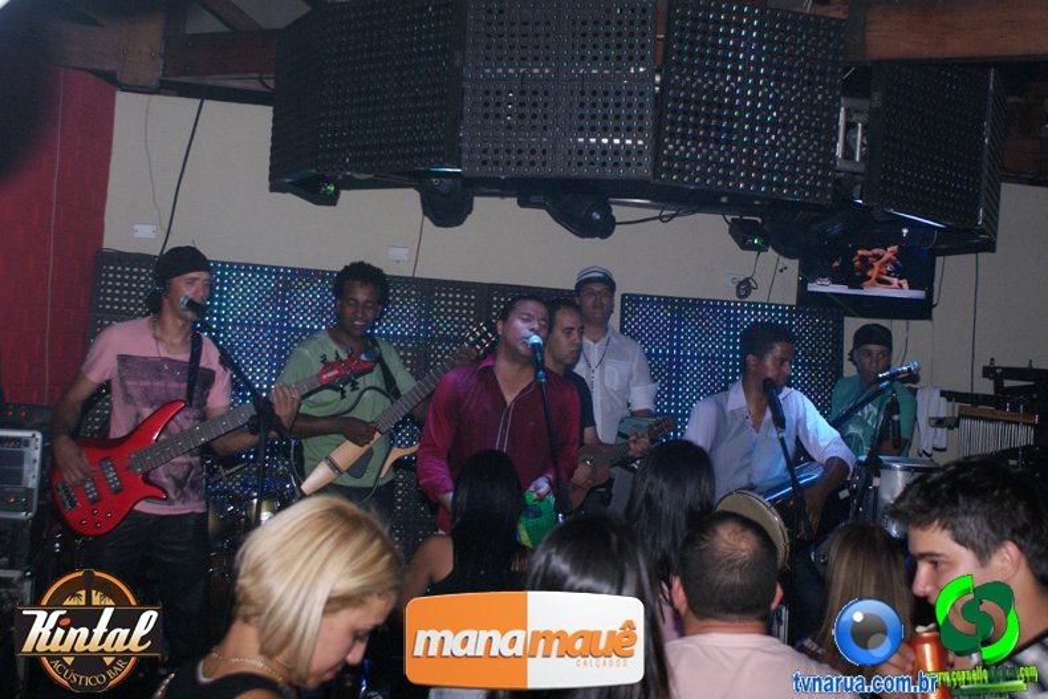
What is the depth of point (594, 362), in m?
5.38
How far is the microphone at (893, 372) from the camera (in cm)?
490.0
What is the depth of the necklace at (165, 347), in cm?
412.0
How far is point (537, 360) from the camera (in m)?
4.47
